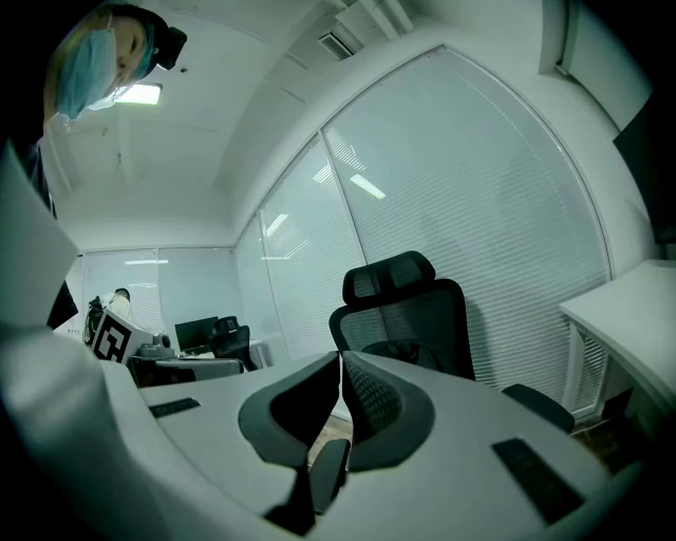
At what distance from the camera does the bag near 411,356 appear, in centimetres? The depth is 44.7 centimetres.
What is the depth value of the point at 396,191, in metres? Roughly 0.793 metres.
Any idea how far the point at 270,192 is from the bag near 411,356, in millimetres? It comes to 2029 millimetres.
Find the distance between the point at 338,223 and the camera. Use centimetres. Maybe 106.4 centimetres.
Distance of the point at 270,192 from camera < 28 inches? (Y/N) N
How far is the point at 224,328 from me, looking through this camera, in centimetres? I'd say 151.3 centimetres.
